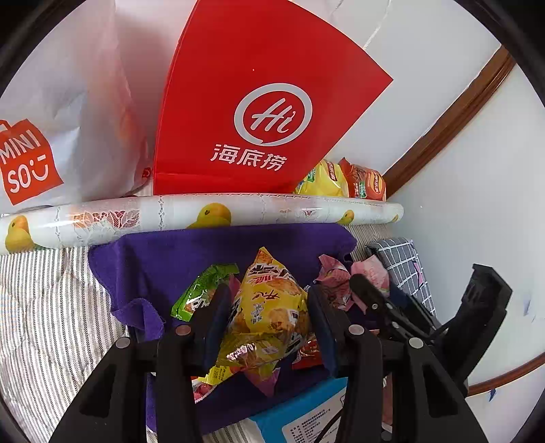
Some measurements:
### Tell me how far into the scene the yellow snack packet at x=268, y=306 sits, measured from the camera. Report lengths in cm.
9.9 cm

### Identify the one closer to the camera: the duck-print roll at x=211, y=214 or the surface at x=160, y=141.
The surface at x=160, y=141

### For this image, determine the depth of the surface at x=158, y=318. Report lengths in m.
0.167 m

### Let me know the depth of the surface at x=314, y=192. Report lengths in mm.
372 mm

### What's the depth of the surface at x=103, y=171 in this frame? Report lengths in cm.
15.8 cm

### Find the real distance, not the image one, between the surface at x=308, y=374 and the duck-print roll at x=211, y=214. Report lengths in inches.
8.7 in

